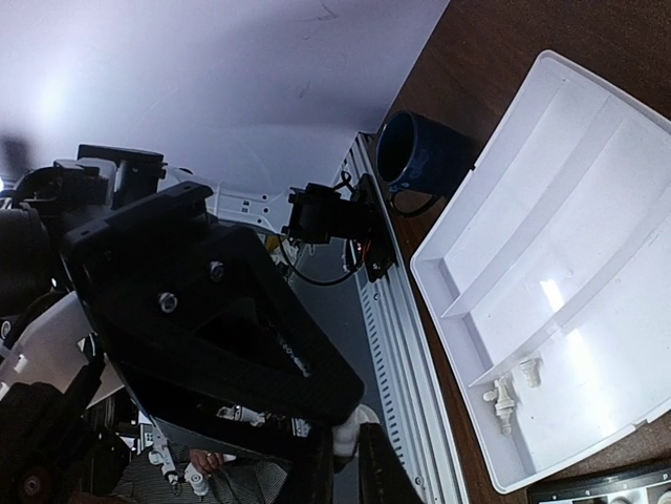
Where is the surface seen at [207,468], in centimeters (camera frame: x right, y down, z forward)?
(-32.4, 53.1, 70.9)

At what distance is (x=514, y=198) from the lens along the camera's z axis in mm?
315

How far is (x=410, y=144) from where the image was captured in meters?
0.412

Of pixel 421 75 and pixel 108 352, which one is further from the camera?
pixel 421 75

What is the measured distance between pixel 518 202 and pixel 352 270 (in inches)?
13.69

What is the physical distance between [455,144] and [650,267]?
24.6 centimetres

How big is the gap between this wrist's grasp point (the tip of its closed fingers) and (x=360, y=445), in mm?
12

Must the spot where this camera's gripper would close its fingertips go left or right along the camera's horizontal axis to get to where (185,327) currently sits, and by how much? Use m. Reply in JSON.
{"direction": "left", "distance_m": 0.051}

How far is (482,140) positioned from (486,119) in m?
0.026

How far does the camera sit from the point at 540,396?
251mm

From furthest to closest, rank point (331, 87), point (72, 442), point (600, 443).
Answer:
1. point (331, 87)
2. point (600, 443)
3. point (72, 442)

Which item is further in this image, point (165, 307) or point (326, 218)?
point (326, 218)

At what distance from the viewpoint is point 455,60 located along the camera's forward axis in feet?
1.400

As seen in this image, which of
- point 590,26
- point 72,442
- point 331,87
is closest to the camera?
point 72,442

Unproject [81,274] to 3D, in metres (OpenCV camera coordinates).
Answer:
(-0.086, 0.008, 0.096)

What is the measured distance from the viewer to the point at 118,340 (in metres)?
0.090

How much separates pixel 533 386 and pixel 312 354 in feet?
0.824

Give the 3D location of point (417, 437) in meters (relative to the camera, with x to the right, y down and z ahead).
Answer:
(0.094, 0.230, 0.389)

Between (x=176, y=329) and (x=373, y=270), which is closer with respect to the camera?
(x=176, y=329)

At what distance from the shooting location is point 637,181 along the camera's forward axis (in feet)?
0.641

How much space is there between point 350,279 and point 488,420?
394mm

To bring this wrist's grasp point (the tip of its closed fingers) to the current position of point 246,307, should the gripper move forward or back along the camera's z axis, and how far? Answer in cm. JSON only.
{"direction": "forward", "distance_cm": 3.4}

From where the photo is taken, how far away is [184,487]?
0.701m

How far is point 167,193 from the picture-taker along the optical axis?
123 millimetres

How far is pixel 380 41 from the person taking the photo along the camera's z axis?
1.758ft

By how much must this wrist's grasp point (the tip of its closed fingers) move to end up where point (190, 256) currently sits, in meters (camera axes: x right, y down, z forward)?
(-0.052, -0.052, 0.020)

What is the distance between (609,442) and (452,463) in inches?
8.31
